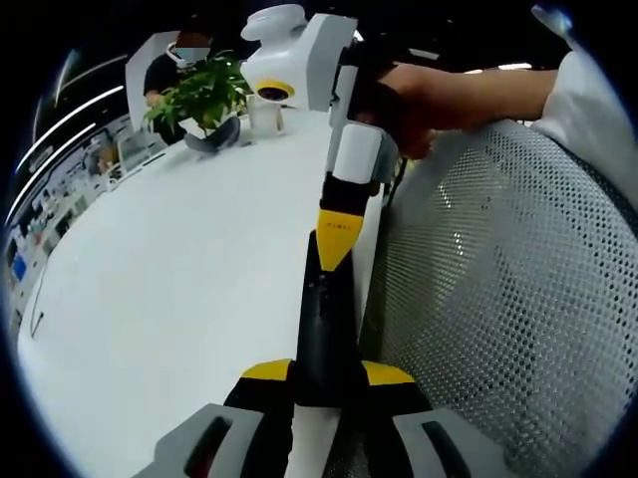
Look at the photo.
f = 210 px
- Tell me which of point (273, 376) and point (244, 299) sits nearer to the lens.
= point (273, 376)
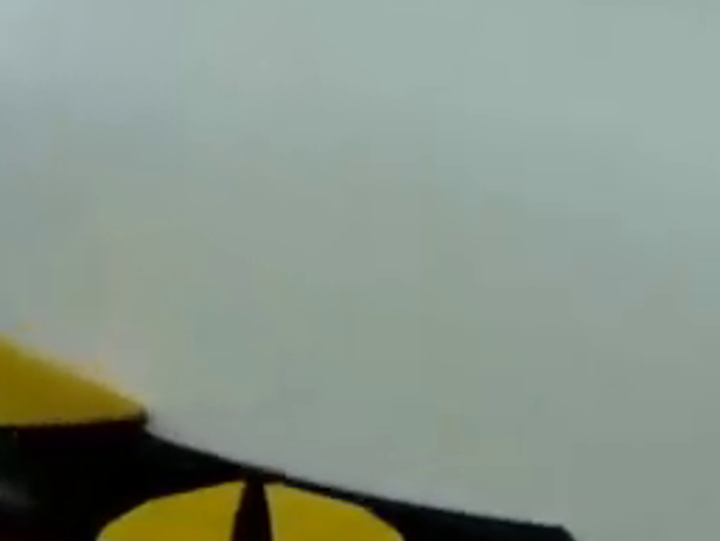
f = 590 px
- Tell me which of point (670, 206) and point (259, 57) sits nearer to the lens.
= point (670, 206)
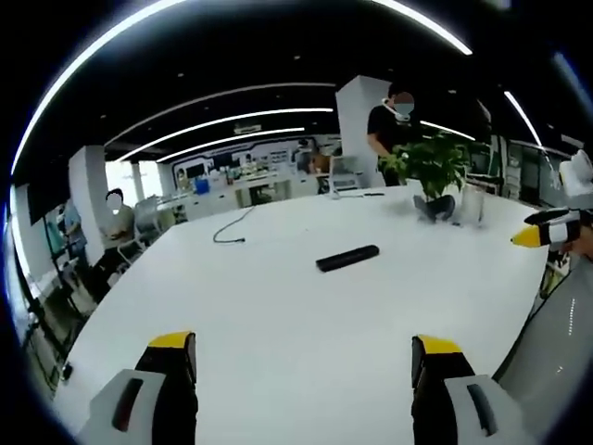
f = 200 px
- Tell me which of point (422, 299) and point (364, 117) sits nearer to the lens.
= point (422, 299)
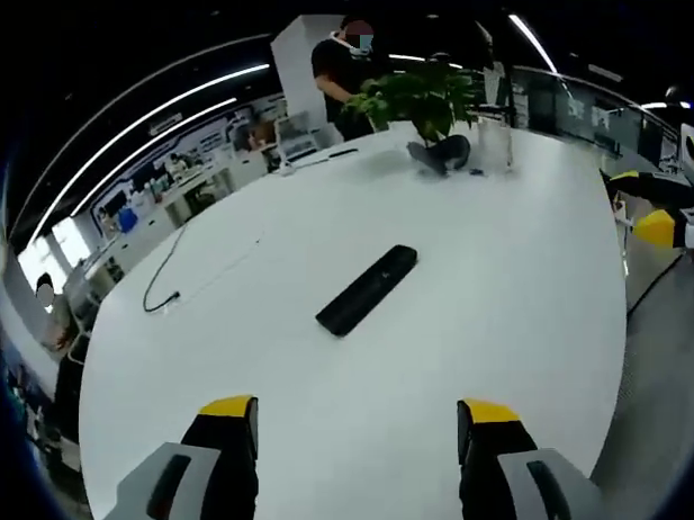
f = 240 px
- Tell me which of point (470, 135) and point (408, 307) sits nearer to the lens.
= point (408, 307)
